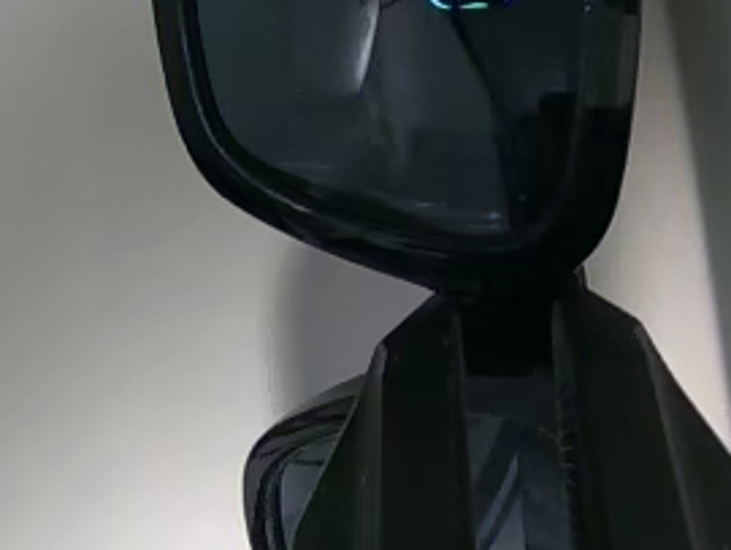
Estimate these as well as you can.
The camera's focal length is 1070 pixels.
How much distance separates the camera from the black sunglasses at (396,6)?
[A] 17.6 centimetres [B] 11.7 centimetres [C] 26.7 centimetres
Answer: B
How much distance separates the camera from the point at (315,212)?
[A] 12.6 centimetres [B] 6.2 centimetres
Answer: A
How far would I have to move to get from the black sunglasses at (396,6) to the point at (104,250) in a straight line?
[A] 7.2 centimetres [B] 4.9 centimetres
Answer: A
Distance from camera to the point at (456,44): does it exceed 20 centimetres?
[A] Yes [B] No
Answer: B
Tell me how far into the scene the point at (383,380) sits, measured from the camera.
[A] 23.3 centimetres [B] 11.0 centimetres
Answer: B
